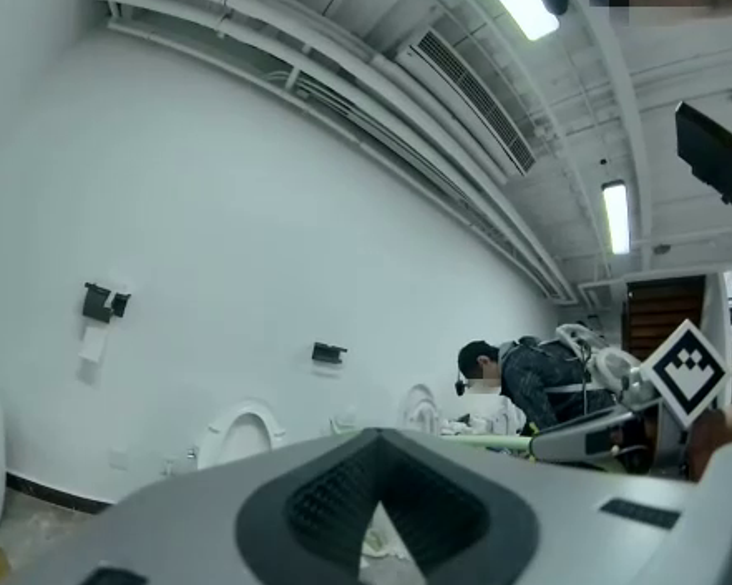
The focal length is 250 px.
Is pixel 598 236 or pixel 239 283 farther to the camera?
pixel 598 236

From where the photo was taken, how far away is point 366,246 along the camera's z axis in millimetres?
1691

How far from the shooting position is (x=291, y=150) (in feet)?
4.75

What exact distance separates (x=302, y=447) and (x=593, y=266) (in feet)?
14.67

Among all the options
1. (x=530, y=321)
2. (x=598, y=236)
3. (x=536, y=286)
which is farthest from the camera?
(x=536, y=286)

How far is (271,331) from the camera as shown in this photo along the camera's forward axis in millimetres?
1274

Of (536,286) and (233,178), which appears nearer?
(233,178)

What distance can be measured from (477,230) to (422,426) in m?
1.94

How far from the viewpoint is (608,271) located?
267.4 centimetres

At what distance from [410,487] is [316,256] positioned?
1461 mm

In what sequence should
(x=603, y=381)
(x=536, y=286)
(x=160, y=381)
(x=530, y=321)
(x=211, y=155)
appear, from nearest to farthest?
(x=603, y=381) < (x=160, y=381) < (x=211, y=155) < (x=530, y=321) < (x=536, y=286)

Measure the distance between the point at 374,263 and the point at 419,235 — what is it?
558mm

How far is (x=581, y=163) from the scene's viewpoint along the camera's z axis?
1626mm

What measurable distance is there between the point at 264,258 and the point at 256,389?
687mm

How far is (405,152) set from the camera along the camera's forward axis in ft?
5.96

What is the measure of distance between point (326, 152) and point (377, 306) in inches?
43.88

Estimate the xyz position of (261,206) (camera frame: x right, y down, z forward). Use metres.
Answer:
(-0.579, -0.475, 1.314)

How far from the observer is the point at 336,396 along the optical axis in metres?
1.43

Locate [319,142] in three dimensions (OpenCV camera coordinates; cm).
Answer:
(-32.2, -102.1, 157.0)

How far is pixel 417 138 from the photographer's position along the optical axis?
1580mm

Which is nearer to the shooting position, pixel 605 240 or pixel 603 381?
pixel 603 381

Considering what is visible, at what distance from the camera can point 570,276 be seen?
330.1 centimetres

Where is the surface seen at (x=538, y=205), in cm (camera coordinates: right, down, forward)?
(187.3, -98.6, 233.6)
